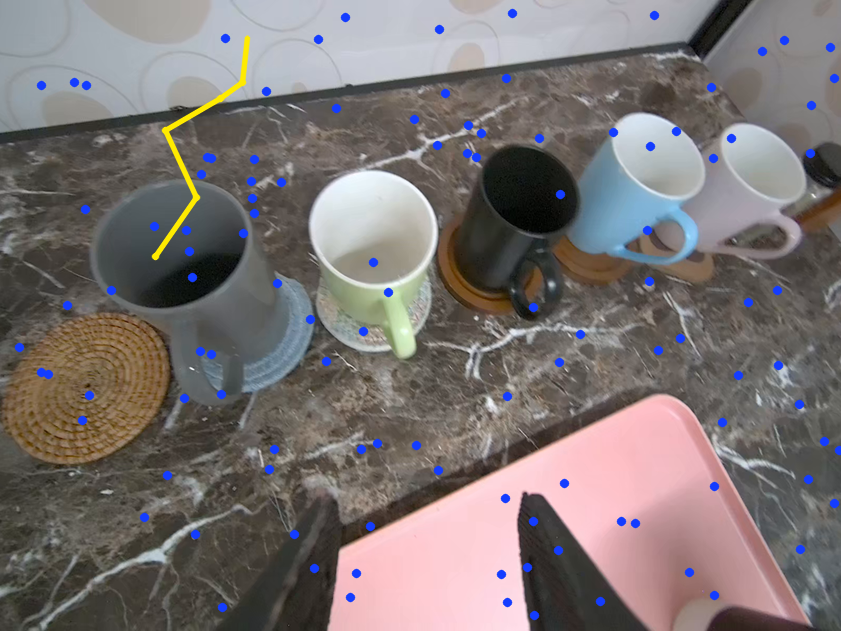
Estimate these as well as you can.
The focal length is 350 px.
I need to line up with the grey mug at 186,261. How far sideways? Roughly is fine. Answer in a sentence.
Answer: The left/right gap between the gripper fingers and the grey mug at 186,261 measures 17 cm to the left.
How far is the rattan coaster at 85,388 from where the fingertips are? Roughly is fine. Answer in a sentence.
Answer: The gap from the gripper tips to the rattan coaster at 85,388 is around 31 cm.
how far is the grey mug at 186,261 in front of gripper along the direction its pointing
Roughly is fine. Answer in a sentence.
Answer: The gripper's remaining advance to be level with the grey mug at 186,261 is 18 cm.
